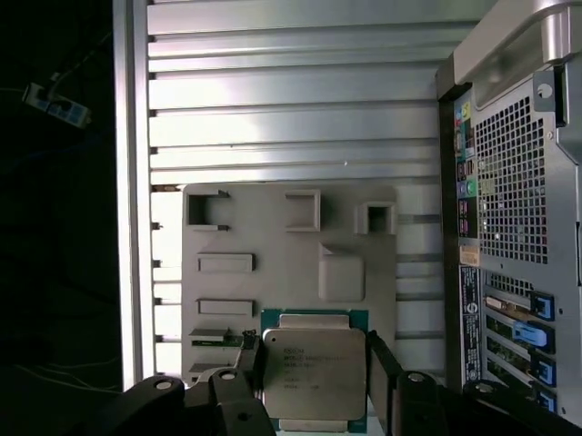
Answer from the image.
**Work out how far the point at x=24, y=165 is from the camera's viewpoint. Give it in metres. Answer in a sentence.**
It's about 1.218 meters away.

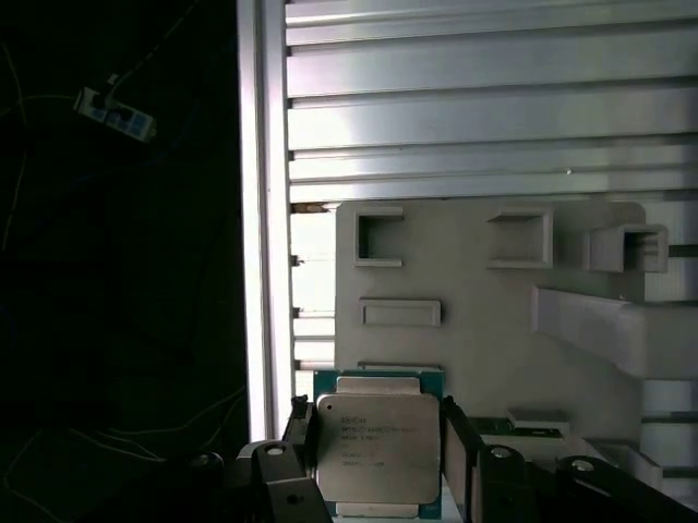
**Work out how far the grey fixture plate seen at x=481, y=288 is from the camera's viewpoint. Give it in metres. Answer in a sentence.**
It's about 0.309 meters away.

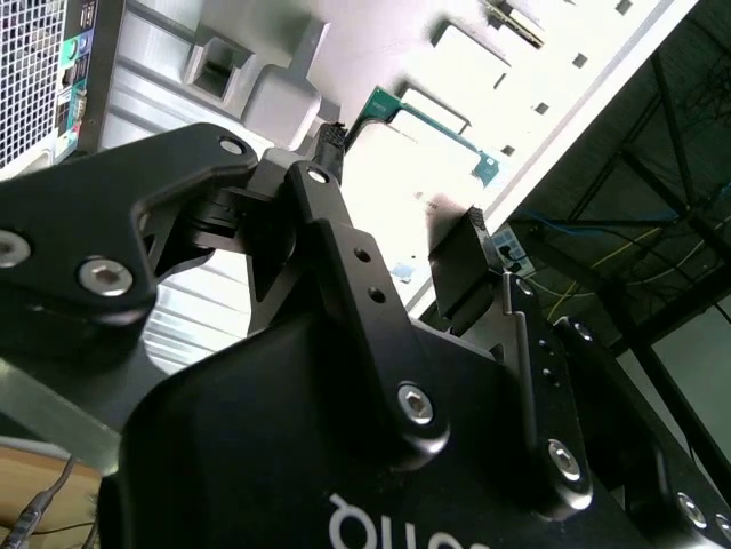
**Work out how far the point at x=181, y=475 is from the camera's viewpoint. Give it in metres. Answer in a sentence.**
It's about 0.053 meters away.

